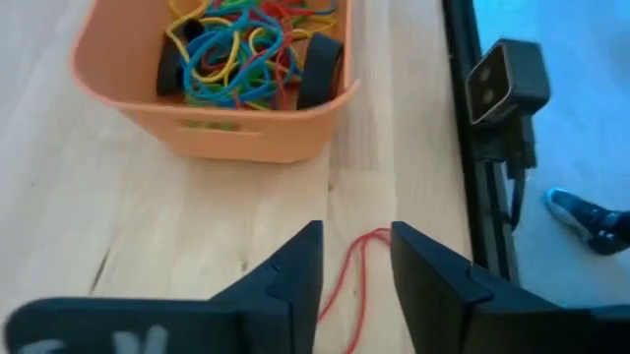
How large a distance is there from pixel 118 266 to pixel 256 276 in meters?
0.171

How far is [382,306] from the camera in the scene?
19.2 centimetres

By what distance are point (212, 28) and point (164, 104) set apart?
0.216ft

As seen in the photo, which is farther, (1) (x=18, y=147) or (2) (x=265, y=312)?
(1) (x=18, y=147)

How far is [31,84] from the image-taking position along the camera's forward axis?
0.242 meters

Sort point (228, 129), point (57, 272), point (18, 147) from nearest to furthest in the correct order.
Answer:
point (228, 129) → point (57, 272) → point (18, 147)

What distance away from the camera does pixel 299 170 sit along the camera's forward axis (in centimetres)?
22.3

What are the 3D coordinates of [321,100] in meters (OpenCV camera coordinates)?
(0.002, -0.053, 0.211)

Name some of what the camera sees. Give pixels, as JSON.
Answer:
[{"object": "red rubber band", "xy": [356, 280]}]

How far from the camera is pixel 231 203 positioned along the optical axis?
21.2 cm

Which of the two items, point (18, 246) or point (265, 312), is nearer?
point (265, 312)

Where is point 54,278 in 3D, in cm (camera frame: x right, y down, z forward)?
(-15.9, 5.9, 19.0)

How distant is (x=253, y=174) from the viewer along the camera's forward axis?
0.723 feet

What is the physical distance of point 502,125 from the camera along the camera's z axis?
203 millimetres

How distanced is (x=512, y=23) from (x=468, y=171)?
0.167 m

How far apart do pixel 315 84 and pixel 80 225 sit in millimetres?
177

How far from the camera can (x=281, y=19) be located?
0.811 feet

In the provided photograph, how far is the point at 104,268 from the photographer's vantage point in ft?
0.634
